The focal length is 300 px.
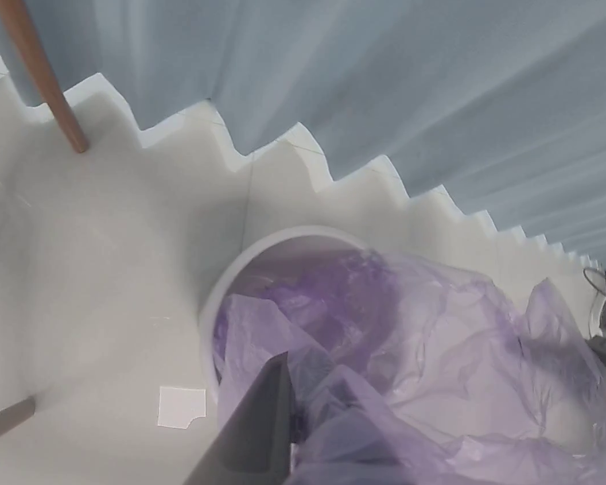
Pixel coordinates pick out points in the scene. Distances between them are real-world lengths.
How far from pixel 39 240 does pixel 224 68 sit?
0.394 meters

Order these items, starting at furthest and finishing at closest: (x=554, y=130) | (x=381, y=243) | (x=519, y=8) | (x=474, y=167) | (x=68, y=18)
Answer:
(x=381, y=243)
(x=474, y=167)
(x=554, y=130)
(x=68, y=18)
(x=519, y=8)

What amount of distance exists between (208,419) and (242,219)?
335 mm

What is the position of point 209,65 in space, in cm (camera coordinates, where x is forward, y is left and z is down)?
(39.0, 14.3, -26.7)

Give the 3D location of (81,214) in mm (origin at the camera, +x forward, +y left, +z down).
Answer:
(395, 347, -35)

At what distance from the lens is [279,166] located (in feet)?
1.832

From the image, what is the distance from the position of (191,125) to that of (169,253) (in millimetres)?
237

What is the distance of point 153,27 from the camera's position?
24.6 centimetres

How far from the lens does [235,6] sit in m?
0.300

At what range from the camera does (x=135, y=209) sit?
17.10 inches

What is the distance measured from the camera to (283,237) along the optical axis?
288mm

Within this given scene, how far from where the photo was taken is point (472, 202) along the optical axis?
68.6 cm

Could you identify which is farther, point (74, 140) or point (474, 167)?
point (474, 167)

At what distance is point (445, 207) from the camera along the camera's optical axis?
2.431 ft

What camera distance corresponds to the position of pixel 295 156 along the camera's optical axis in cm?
57.9

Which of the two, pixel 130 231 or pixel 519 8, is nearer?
pixel 519 8

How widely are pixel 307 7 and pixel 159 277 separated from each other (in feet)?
1.368

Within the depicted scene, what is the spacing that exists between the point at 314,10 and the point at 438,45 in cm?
17.2

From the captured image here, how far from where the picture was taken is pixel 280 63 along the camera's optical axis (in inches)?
11.89

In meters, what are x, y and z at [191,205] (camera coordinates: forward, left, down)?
(0.475, 0.187, -0.059)

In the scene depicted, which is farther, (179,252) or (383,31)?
(179,252)

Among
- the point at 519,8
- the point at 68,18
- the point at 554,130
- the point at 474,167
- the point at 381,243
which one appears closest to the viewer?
the point at 519,8

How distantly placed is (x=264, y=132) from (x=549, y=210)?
750 mm
